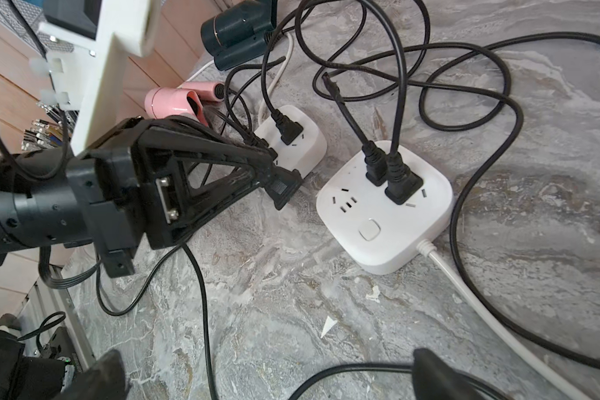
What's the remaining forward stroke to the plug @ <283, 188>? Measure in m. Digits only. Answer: 0.132
